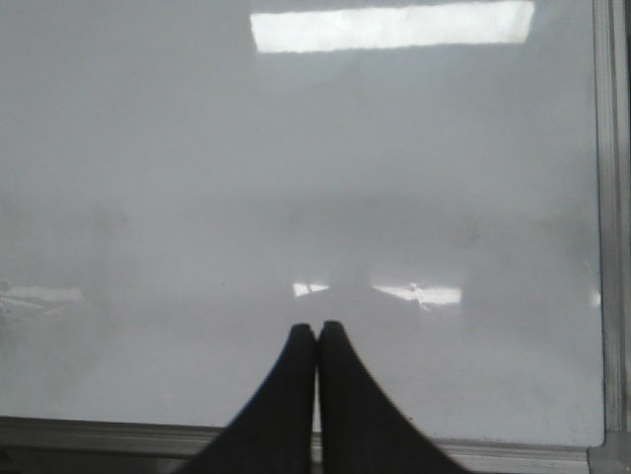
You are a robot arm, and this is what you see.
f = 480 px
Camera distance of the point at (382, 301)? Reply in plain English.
0.313m from the camera.
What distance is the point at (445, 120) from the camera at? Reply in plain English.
Maybe 0.314m.
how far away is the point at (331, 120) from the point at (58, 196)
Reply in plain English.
0.193m or so.
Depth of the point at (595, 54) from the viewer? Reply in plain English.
Depth: 0.307m.
